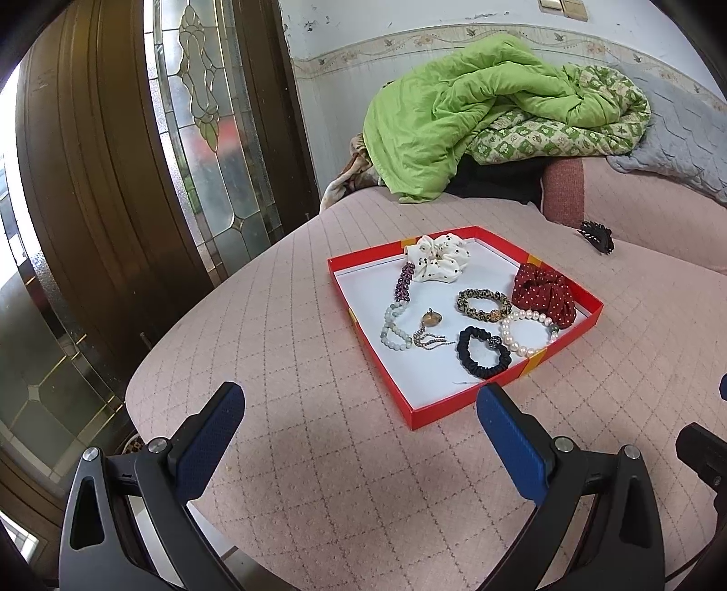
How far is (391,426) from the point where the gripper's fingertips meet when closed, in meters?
0.10

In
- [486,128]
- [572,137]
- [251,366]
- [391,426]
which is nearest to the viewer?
[391,426]

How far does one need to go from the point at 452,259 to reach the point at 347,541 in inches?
12.69

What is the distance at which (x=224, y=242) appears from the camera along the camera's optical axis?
812mm

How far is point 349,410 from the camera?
0.735 ft

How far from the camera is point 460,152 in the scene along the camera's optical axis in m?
0.61

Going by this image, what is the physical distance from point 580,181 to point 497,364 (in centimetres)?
56.6

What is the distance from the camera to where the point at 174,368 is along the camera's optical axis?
0.30m

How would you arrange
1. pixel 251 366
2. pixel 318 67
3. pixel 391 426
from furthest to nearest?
pixel 318 67
pixel 251 366
pixel 391 426

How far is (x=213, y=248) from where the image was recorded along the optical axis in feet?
2.55

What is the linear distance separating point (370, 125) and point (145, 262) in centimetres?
72.9

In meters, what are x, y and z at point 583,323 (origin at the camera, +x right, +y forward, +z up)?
(0.231, 0.223, -0.021)

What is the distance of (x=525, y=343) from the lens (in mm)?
247

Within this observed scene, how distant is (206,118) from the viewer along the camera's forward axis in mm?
617

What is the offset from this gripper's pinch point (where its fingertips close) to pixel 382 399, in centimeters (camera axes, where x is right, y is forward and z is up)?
(1.8, 9.9, -4.7)

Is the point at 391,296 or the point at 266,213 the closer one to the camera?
the point at 391,296

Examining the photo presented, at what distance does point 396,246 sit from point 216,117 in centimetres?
74.7

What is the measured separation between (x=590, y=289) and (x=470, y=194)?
38.6cm

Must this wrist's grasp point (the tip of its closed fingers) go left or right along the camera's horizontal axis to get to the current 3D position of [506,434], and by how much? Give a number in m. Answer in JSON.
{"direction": "right", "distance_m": 0.050}

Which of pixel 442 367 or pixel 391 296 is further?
pixel 391 296

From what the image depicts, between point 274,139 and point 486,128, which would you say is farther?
point 274,139

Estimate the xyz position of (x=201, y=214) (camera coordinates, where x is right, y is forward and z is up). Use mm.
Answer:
(-484, 711, 268)

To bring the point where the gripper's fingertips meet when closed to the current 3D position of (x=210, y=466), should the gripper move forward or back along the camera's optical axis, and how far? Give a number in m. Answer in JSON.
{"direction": "back", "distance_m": 0.058}

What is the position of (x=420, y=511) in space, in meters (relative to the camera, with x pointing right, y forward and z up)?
(0.039, 0.146, -0.139)

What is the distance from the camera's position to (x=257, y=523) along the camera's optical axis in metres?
0.15

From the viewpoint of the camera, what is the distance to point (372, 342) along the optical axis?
0.28m

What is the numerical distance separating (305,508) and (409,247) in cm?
30.7
